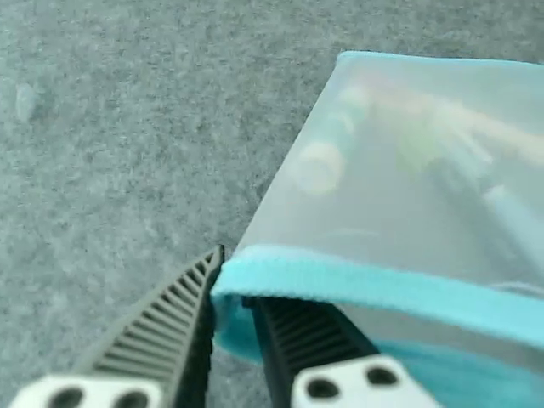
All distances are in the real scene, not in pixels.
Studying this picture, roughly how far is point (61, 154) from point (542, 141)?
27.1cm

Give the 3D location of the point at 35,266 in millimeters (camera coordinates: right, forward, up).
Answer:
(-128, 208, -32)

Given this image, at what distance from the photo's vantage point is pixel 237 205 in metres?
0.214

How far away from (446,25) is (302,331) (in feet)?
0.818

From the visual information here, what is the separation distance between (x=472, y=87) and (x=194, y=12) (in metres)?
0.187

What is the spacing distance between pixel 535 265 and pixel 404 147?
3.39 inches

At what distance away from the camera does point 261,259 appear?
0.109m

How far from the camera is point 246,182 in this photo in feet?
0.717

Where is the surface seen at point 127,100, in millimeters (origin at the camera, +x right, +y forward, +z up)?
(-90, 239, 66)

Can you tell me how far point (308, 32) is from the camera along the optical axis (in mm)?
255

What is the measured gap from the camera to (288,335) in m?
0.091

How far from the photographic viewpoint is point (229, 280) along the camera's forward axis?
10.8cm

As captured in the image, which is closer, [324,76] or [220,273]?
[220,273]

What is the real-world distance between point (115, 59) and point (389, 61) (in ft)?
0.579

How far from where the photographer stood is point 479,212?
0.198 metres

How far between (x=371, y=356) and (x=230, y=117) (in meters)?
0.181

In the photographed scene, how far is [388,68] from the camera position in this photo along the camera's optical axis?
240 mm

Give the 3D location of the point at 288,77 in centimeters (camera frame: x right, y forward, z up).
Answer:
(1.0, 24.2, 8.2)

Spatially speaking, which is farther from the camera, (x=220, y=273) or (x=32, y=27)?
(x=32, y=27)

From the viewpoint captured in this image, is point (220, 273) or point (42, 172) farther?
point (42, 172)

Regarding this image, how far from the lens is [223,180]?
0.219 m
